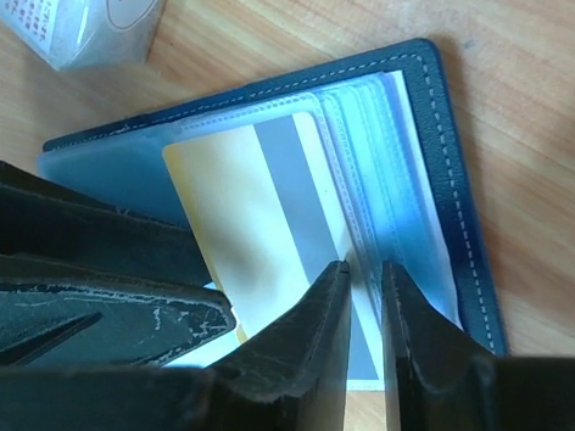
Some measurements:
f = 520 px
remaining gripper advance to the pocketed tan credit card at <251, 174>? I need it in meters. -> 0.023 meters
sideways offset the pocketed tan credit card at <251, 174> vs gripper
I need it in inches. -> left 1.1 inches
